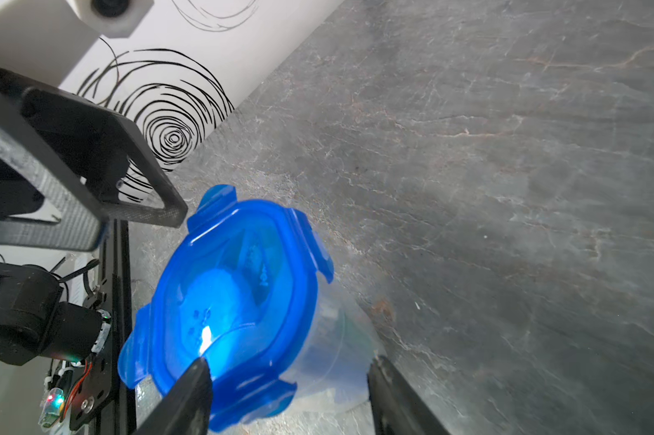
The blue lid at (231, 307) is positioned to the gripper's left.
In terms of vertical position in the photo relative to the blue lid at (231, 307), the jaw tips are further down.
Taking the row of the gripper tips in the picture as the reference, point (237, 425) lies below it.
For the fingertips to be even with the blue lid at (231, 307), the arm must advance 0.025m.
